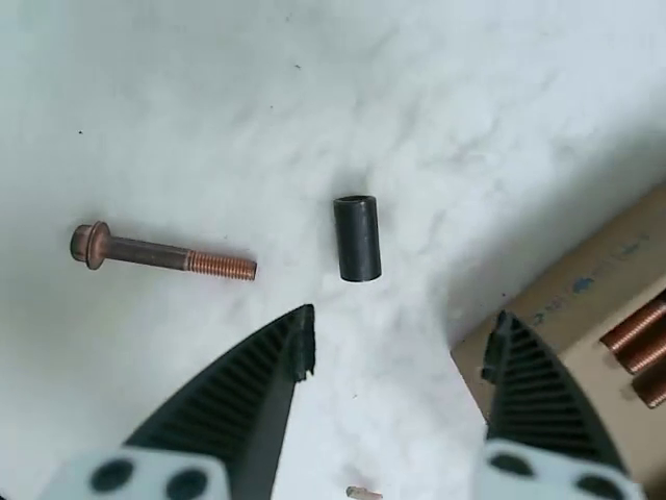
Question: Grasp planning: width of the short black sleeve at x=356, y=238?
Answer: About 17 mm

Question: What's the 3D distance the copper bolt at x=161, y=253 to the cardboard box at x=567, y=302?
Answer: About 164 mm

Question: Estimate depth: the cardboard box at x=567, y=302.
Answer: About 185 mm

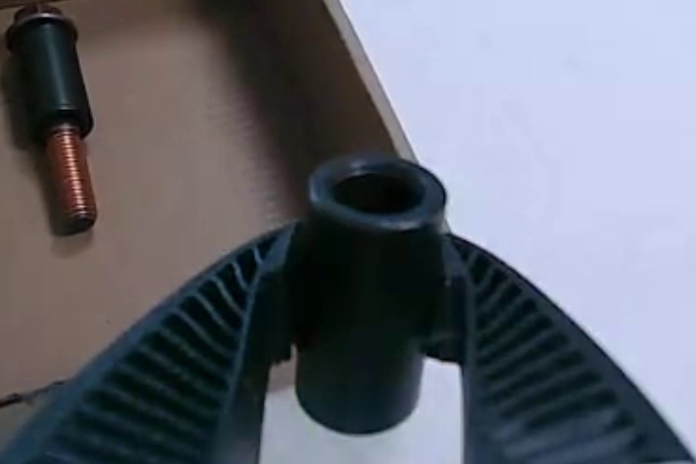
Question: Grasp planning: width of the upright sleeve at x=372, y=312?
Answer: About 22 mm

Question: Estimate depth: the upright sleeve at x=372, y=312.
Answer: About 119 mm

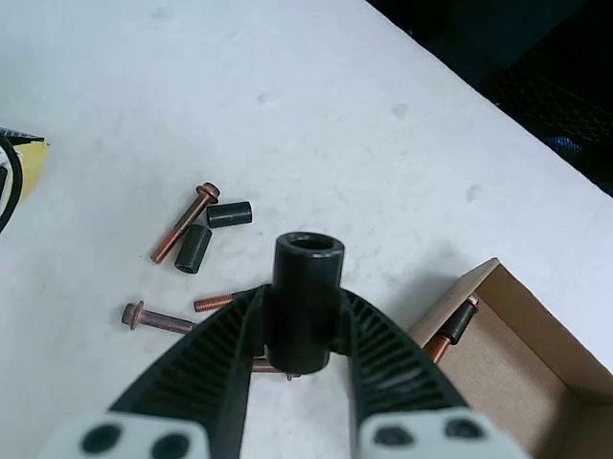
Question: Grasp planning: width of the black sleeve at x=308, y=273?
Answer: About 23 mm

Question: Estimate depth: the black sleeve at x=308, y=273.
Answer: About 121 mm

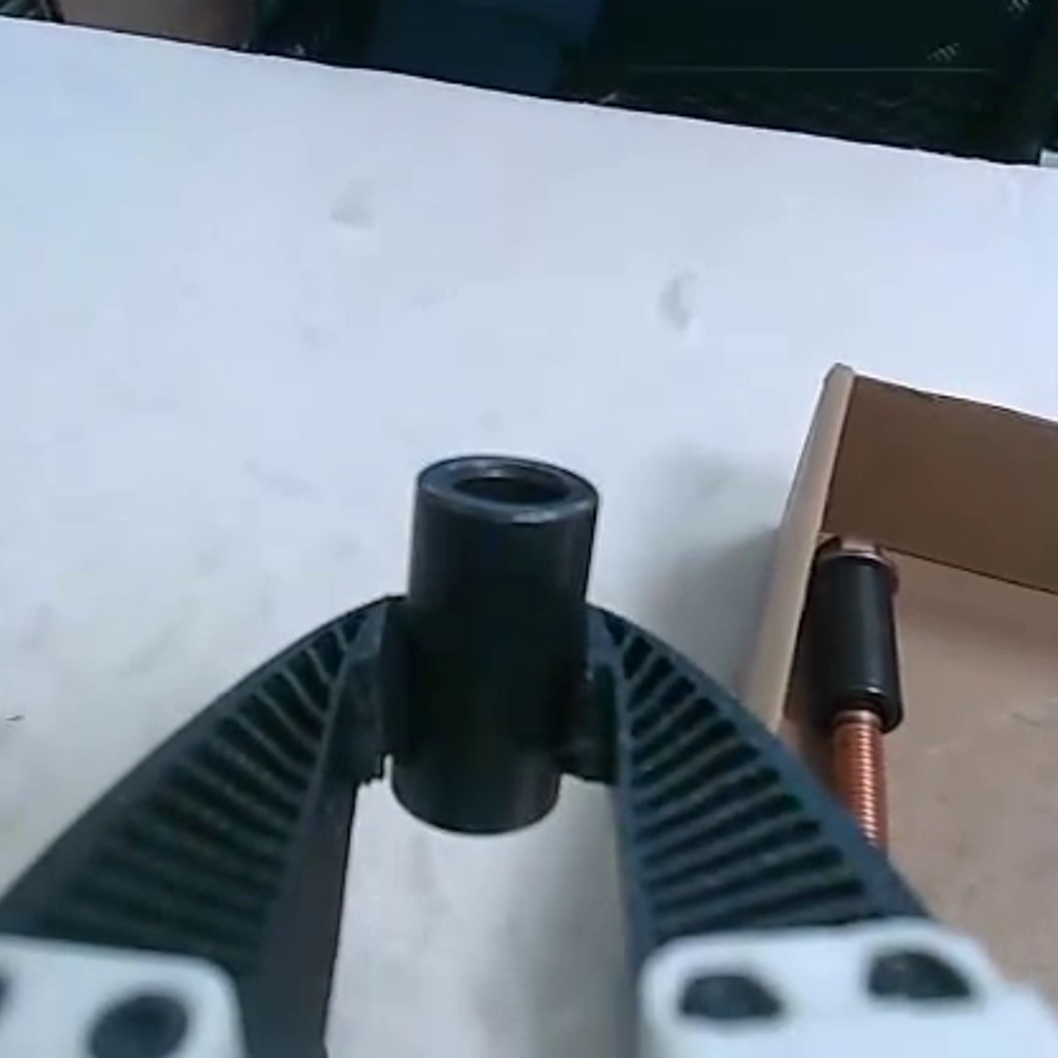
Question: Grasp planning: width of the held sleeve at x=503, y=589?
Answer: About 22 mm

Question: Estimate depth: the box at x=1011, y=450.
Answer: About 251 mm

